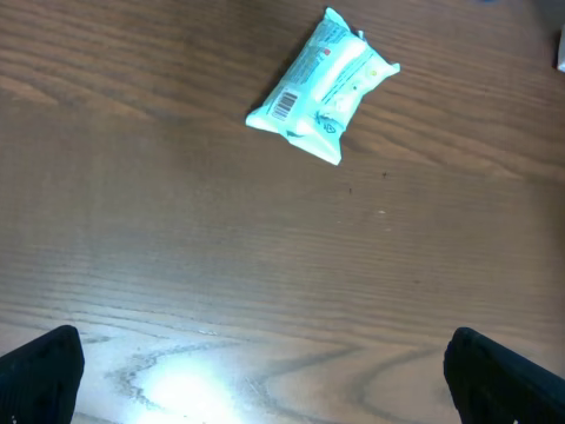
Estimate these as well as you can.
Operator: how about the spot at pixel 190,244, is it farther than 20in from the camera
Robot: Nope
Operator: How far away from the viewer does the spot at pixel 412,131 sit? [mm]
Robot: Roughly 377mm
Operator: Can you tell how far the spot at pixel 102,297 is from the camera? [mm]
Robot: Roughly 302mm
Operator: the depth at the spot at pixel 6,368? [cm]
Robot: Roughly 7.0cm
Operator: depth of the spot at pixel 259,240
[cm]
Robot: Roughly 33.7cm
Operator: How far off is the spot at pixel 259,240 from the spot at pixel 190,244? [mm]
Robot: Roughly 60mm
